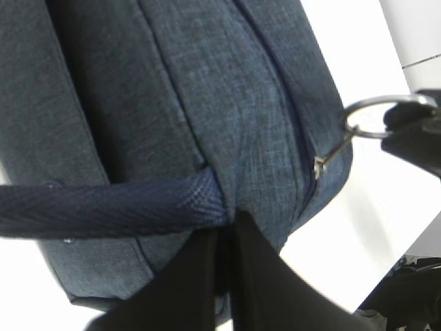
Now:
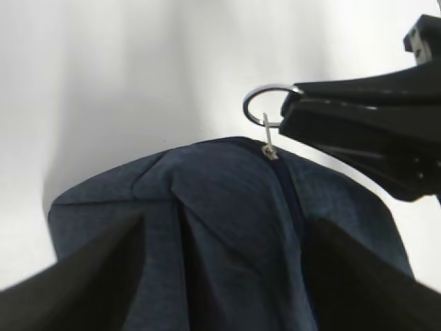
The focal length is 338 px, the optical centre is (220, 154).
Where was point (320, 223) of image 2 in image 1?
on the gripper
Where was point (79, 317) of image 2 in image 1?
on the gripper
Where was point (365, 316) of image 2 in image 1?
on the gripper
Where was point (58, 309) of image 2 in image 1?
on the gripper
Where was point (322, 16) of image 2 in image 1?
out of view
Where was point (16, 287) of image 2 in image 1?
on the gripper
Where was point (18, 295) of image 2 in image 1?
on the gripper
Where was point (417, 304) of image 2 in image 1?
on the gripper
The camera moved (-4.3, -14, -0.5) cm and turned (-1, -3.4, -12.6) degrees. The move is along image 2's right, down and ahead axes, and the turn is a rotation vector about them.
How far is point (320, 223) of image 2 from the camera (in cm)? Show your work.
Same point in image 1: it moves with the camera, so can't triangulate
Estimated depth: about 11.4 cm
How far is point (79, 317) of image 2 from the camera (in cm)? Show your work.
Same point in image 1: it moves with the camera, so can't triangulate
Estimated depth: about 7.4 cm
